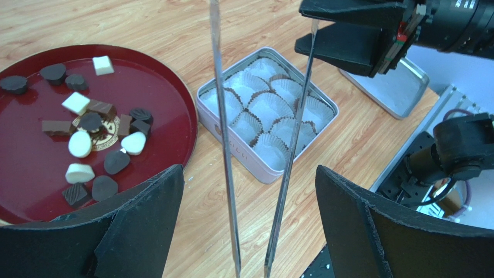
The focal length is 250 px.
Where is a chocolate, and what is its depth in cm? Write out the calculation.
Pixel: (54, 72)
Edges: (53, 64), (53, 85)
Span in pixels = 85 - 64 = 21 px
Real span: about 3.3 cm
Depth = focal length * real span / span in pixels = 250 * 3.3 / 21 = 39.3 cm
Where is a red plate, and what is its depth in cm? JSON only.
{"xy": [144, 86], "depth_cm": 42.6}
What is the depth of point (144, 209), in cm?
9.5
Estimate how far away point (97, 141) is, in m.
0.367
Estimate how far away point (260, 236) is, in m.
0.368
